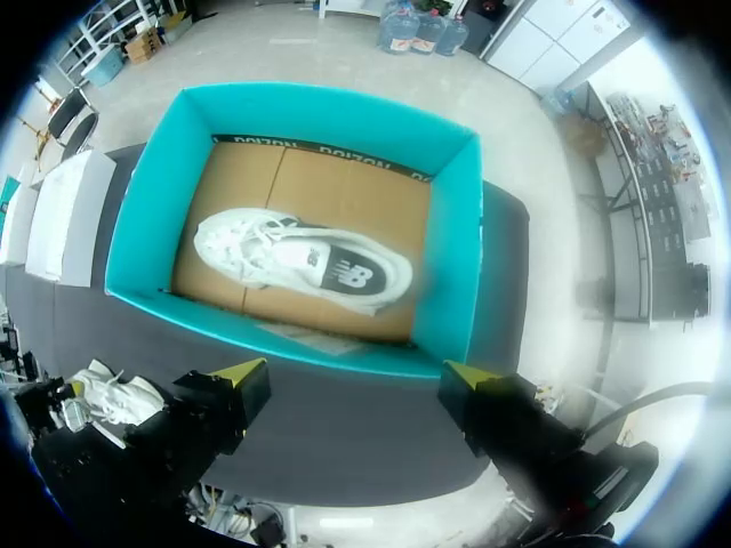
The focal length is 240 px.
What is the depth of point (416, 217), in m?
0.371
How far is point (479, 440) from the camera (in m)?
0.067
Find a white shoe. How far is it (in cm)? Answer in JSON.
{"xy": [259, 248], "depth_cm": 25.6}
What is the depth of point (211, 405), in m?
0.056
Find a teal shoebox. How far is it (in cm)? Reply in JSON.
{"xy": [369, 126], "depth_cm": 27.2}
